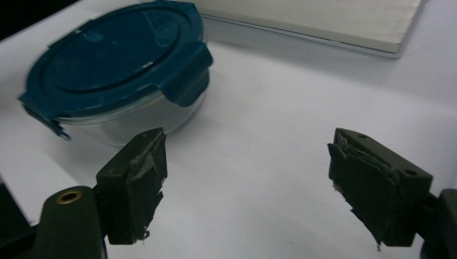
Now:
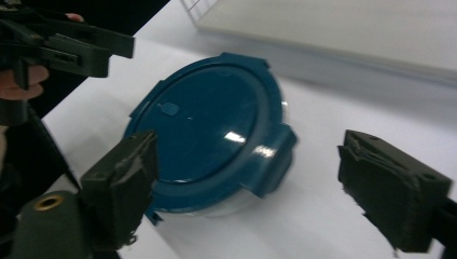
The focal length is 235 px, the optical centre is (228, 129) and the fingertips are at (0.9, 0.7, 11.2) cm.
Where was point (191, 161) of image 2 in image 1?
[105, 72]
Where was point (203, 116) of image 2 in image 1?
[126, 41]
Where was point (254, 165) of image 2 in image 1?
[168, 71]
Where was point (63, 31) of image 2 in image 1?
out of view
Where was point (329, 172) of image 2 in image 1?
[245, 111]
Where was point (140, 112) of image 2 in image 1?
[63, 42]
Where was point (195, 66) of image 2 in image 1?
[129, 9]
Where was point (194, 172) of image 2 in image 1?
[106, 79]
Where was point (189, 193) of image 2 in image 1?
[96, 96]
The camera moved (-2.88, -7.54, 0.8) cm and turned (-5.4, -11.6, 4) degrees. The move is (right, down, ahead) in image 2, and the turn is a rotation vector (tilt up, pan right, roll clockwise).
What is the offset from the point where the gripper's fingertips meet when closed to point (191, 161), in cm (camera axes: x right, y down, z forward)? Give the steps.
In image 1: (105, 72)
Lens distortion: small
With the camera's turn undone = (105, 72) rotated by (5.4, 11.6, -4) degrees = (154, 60)
Shift in y = 60 - 161 = -101 px
Pixels from centre = 60 - 129 = -69 px
Depth = (focal length * move down - pixels from centre * move ahead) / shift = (235 * (-7.54) - (-69) * 0.8) / (-101) = (-1771.9 - (-55.2)) / (-101) = -1716.7 / (-101) = 17.0 cm
Right of the camera = (x - centre x) * depth / focal length = (191 - 228) * 17.0 / 235 = -2.7 cm
Down from the camera = (y - centre y) * depth / focal length = (161 - 129) * 17.0 / 235 = 2.3 cm
Offset = (right, down, depth) - fingertips = (-2.7, 2.3, 17.0) - (0.9, 0.7, 11.2) = (-3.6, 1.6, 5.8) cm
Between the fingers? no
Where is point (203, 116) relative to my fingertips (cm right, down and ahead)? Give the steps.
In image 1: (126, 41)
Lens distortion: small
With the camera's turn undone = (126, 41) rotated by (5.4, 11.6, -4) degrees = (170, 27)
Shift in y = 27 - 116 = -89 px
Pixels from centre = 27 - 129 = -102 px
Depth = (focal length * move down - pixels from centre * move ahead) / shift = (235 * (-7.54) - (-102) * 0.8) / (-89) = (-1771.9 - (-81.6)) / (-89) = -1690.3 / (-89) = 19.0 cm
Right of the camera = (x - centre x) * depth / focal length = (203 - 228) * 19.0 / 235 = -2.0 cm
Down from the camera = (y - centre y) * depth / focal length = (116 - 129) * 19.0 / 235 = -1.1 cm
Offset = (right, down, depth) - fingertips = (-2.0, -1.1, 19.0) - (0.9, 0.7, 11.2) = (-2.9, -1.8, 7.8) cm
Between the fingers? no
